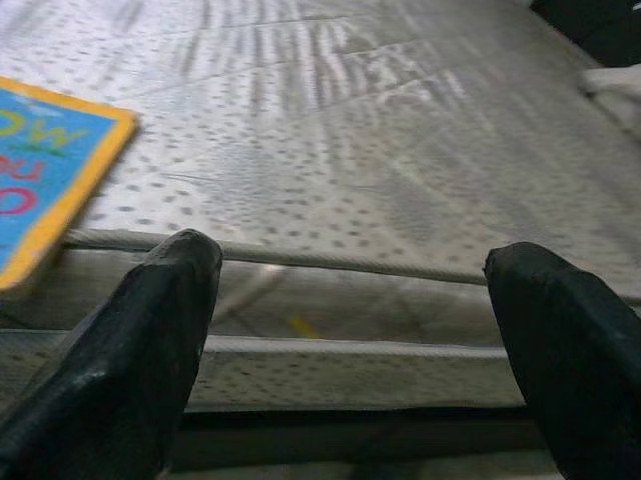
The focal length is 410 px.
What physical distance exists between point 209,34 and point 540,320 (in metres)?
0.530

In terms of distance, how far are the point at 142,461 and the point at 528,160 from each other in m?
0.597

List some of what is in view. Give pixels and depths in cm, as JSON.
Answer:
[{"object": "book", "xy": [50, 180], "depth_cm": 26.3}]

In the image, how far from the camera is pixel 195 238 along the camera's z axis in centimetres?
9.1

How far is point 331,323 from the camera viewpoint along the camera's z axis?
0.315 metres

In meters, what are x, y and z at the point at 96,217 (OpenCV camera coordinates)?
(-0.148, -0.012, 0.265)

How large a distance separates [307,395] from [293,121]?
276 mm

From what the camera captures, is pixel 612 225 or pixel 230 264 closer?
pixel 230 264

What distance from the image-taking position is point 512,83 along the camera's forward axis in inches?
31.02

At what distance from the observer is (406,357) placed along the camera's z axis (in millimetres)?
352

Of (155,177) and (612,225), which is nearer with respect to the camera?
(155,177)

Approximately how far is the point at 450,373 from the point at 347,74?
1.297ft

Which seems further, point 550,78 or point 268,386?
point 550,78

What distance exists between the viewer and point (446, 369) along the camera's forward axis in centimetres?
38.4

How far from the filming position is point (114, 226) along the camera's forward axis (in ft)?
0.866

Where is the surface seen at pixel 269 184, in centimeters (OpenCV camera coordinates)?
(-4.4, -4.4, 34.2)

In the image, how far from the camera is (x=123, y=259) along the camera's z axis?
259mm

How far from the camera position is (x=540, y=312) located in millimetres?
77
